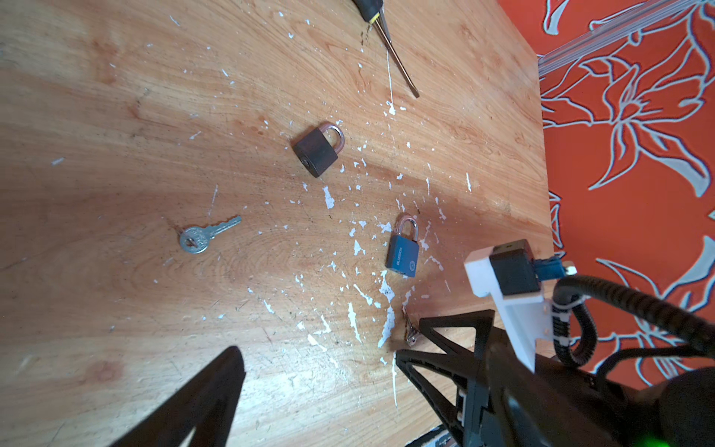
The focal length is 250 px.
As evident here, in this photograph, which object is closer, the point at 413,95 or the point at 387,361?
the point at 387,361

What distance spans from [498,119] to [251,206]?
19.08 inches

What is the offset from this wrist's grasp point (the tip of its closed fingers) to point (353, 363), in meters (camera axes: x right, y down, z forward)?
(-0.009, 0.078, 0.140)

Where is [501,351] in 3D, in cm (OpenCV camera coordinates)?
(4.8, 4.5, 8.8)

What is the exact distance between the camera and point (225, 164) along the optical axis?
0.19 m

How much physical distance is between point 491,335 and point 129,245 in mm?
292

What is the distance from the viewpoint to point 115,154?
149 mm

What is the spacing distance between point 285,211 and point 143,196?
0.09 metres

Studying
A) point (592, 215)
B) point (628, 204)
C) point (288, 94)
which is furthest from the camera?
point (592, 215)

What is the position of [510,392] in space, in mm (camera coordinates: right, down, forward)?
(48, 54, 82)

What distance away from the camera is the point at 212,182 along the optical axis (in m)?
0.18

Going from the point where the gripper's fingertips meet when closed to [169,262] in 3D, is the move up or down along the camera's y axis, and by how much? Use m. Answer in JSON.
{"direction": "up", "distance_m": 0.023}

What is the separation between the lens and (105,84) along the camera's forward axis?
0.492ft

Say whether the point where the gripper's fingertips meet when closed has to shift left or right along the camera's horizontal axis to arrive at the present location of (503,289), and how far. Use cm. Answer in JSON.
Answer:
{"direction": "right", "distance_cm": 10.3}

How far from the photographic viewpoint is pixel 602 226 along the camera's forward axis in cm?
60.6

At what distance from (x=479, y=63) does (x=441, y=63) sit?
0.13 m

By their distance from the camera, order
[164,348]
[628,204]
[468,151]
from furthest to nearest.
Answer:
[628,204], [468,151], [164,348]

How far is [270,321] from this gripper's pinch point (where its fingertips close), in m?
0.12

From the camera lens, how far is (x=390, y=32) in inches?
12.50

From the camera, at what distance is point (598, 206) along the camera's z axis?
61.4cm

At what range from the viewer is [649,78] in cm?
57.1

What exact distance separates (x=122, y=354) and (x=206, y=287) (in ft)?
0.16

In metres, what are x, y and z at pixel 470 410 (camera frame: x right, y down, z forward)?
(0.080, 0.137, 0.187)

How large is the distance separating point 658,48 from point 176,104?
93.0 centimetres

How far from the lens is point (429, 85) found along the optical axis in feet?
1.17

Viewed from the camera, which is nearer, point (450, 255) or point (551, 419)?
point (551, 419)

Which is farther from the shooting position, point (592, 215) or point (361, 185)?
point (592, 215)
